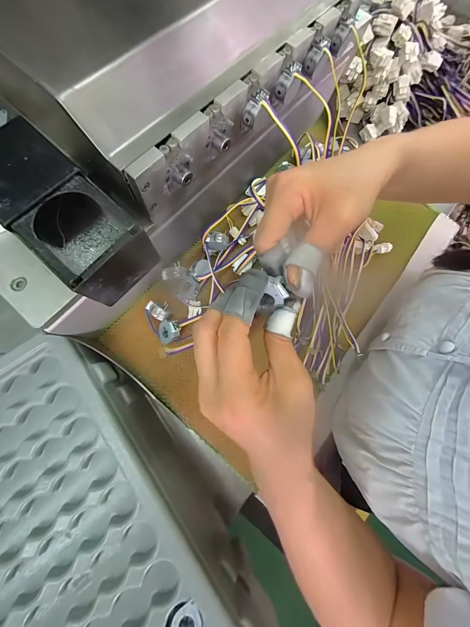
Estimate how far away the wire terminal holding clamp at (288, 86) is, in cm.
22.1
